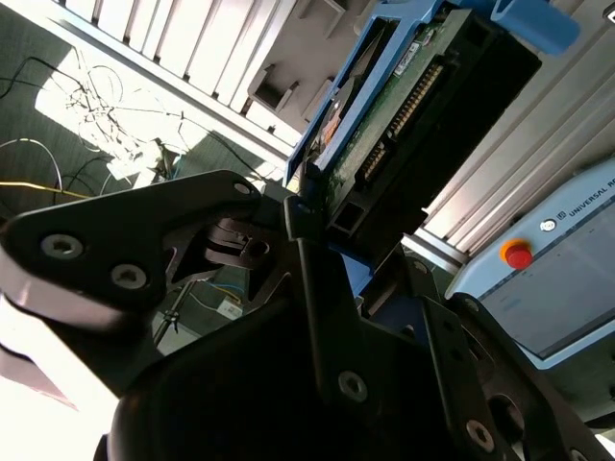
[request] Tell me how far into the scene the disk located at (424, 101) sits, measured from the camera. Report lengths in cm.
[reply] About 10.7cm.
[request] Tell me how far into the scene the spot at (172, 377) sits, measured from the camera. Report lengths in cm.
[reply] About 6.2cm.
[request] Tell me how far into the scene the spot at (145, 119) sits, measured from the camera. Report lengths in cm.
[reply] About 139.1cm.
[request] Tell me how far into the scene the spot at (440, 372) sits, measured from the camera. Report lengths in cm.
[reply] About 8.4cm.
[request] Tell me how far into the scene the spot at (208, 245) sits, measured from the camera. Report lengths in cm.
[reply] About 10.6cm.
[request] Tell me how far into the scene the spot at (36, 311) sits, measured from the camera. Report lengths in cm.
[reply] About 6.7cm.
